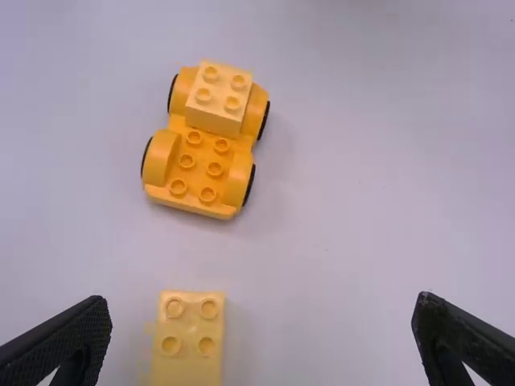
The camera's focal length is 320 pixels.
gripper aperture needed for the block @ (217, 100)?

Best guess: 3 centimeters.

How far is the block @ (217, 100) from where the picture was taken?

Roughly 18 centimeters from the viewpoint.

